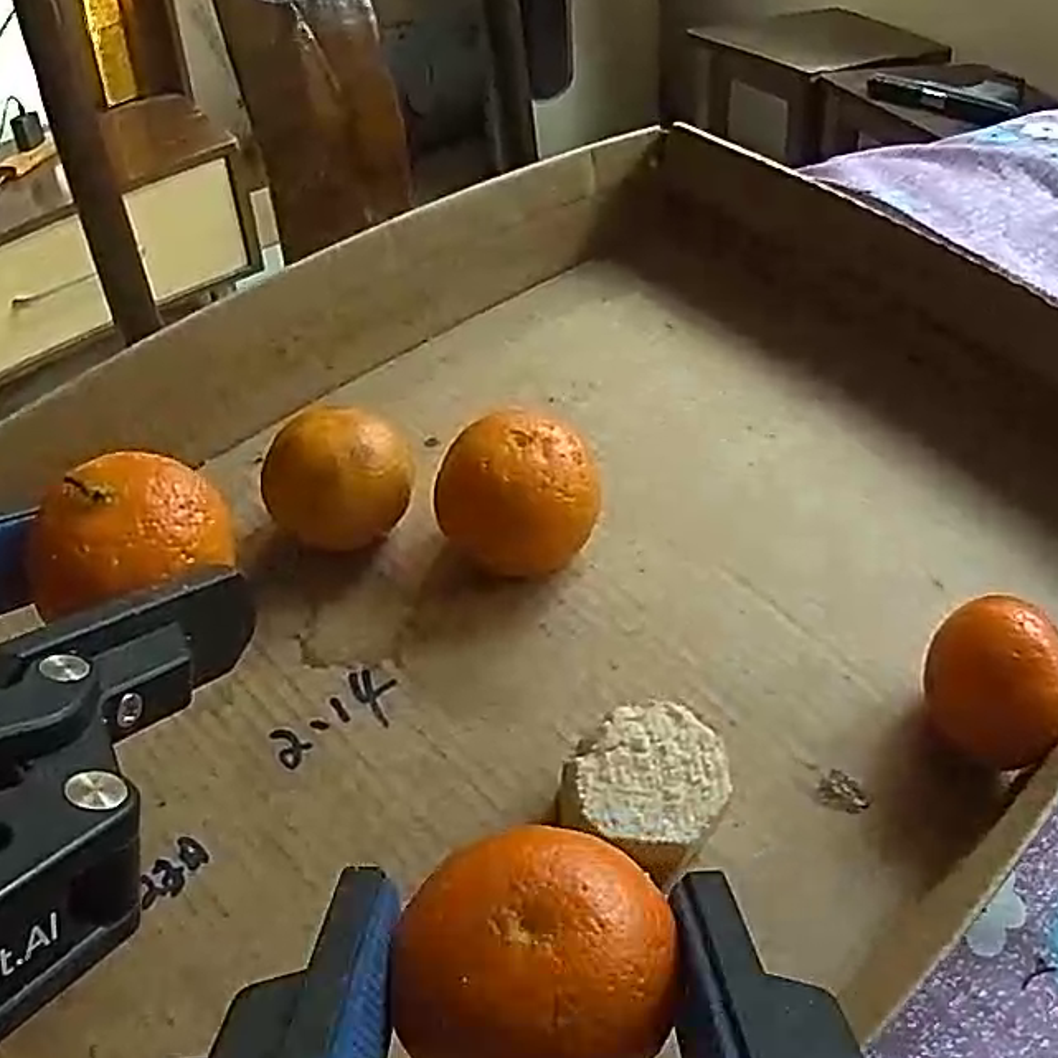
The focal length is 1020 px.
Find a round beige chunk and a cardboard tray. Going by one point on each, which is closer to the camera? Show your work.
Round beige chunk: at (642, 779), depth: about 17.3 cm
Cardboard tray: at (845, 429), depth: about 25.7 cm
Compare the depths: 17.3 < 25.7
Closer to the camera: round beige chunk
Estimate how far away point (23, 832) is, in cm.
9.3
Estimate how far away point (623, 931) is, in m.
0.105
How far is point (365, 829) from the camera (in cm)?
18.5
